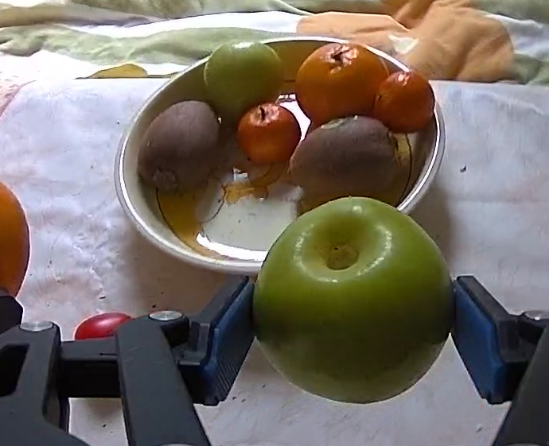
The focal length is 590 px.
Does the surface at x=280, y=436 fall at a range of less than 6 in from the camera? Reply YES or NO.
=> NO.
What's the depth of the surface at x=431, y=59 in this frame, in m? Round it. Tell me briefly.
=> From where the picture was taken, the surface at x=431, y=59 is about 0.68 m away.
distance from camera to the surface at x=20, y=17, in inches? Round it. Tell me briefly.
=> The range from the camera to the surface at x=20, y=17 is 37 in.
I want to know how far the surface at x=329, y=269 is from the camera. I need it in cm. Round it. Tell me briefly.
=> Relative to the camera, the surface at x=329, y=269 sits at a depth of 13 cm.
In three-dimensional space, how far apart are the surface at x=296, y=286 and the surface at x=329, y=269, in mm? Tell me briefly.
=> The surface at x=296, y=286 and the surface at x=329, y=269 are 11 mm apart.
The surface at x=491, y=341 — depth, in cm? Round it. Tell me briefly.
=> From the lens, the surface at x=491, y=341 is about 10 cm away.
